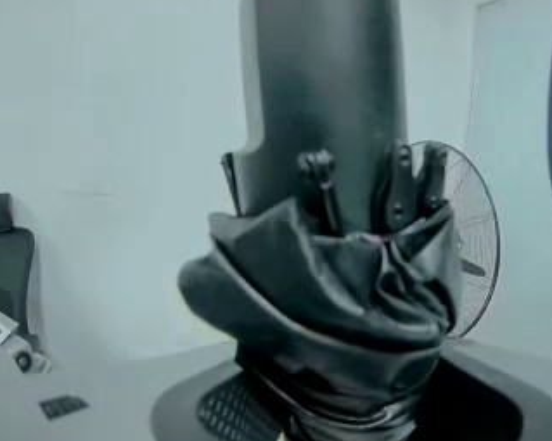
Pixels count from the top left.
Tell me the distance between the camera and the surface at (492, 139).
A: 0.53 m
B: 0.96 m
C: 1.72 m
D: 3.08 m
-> B
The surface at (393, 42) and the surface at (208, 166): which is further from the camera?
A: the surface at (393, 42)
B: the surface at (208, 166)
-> B
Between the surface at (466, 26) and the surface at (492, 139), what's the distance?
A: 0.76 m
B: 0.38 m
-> A
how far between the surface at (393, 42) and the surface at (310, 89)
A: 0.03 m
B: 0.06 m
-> A
